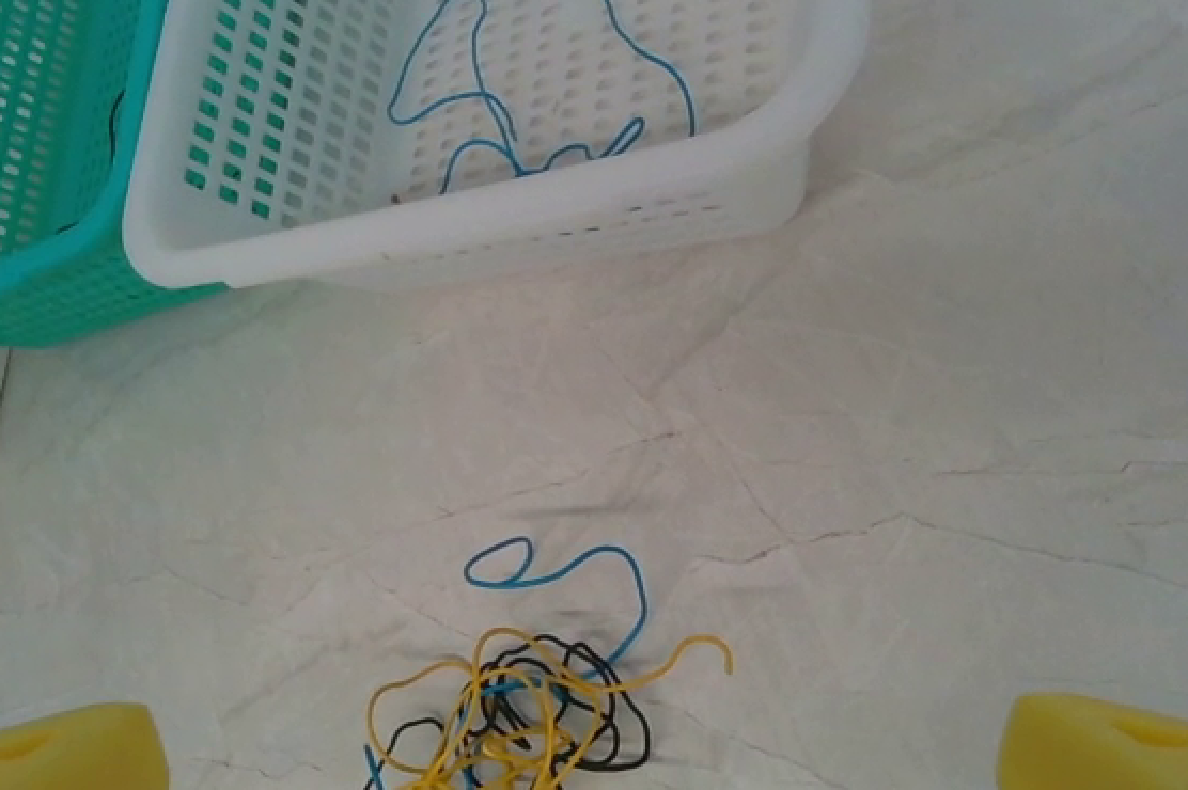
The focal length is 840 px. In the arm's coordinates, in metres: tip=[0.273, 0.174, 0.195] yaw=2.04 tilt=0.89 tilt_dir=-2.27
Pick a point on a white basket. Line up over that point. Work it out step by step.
White basket: pixel (272, 171)
Where the gripper would land: (853, 726)
Offset right in the picture ~ -0.198 m
Offset up in the picture ~ 0.222 m
Picture right, in the arm's axes = (cos(yaw), sin(yaw)) = (cos(2.04), sin(2.04)) = (-0.452, 0.892)
Picture up, in the arm's axes = (-sin(yaw), cos(yaw)) = (-0.892, -0.452)
Move = offset right * picture right + offset up * picture up = -0.198 * (-0.452, 0.892) + 0.222 * (-0.892, -0.452) = (-0.109, -0.277) m
Target = tip + move = (0.273, 0.174) + (-0.109, -0.277) = (0.164, -0.103) m
Length of the move = sqrt((-0.109)**2 + (-0.277)**2) = 0.298 m
Lined up before the move (within 0.02 m)? 0.298 >= 0.02, so no
